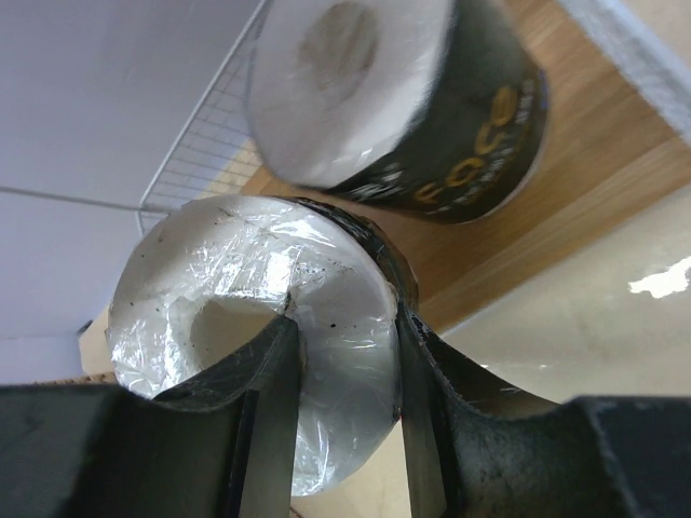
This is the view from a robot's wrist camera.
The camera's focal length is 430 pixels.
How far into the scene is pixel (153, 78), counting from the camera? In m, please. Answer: 0.298 m
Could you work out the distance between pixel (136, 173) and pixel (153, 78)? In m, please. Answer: 0.106 m
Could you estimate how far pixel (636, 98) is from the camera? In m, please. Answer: 0.179 m
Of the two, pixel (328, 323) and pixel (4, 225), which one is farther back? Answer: pixel (4, 225)
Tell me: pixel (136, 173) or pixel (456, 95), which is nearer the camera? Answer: pixel (456, 95)
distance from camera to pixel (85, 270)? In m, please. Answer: 0.495 m
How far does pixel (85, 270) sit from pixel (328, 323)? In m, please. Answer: 0.481 m
